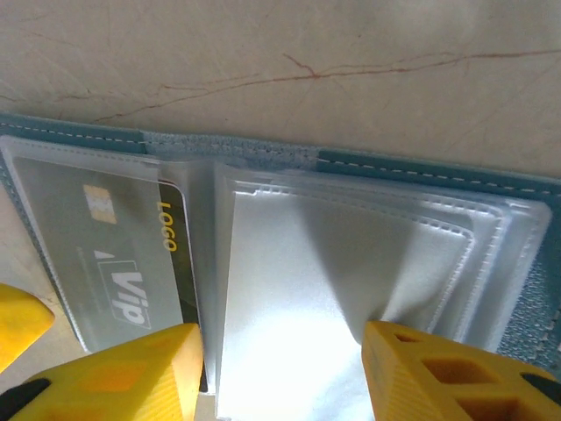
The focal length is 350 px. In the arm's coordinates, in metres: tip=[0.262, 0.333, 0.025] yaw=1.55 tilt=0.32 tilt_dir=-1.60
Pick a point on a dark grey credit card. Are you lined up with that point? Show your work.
Dark grey credit card: at (114, 234)
Where the gripper would land: (285, 333)
Error right in the picture ≈ -0.051 m
Error up in the picture ≈ 0.024 m
Picture right, in the arm's axes = (cos(yaw), sin(yaw)) = (cos(1.55), sin(1.55)) = (0.021, 1.000)
Picture up, in the arm's axes = (-sin(yaw), cos(yaw)) = (-1.000, 0.021)
Move = error right · picture right + error up · picture up = -0.051 · (0.021, 1.000) + 0.024 · (-1.000, 0.021) = (-0.025, -0.050) m
Target = tip + move = (0.262, 0.333) + (-0.025, -0.050) = (0.237, 0.283) m
Distance to move = √((-0.025)² + (-0.050)²) = 0.056 m
Lined up (within 0.02 m)? 0.056 ≥ 0.02, so no
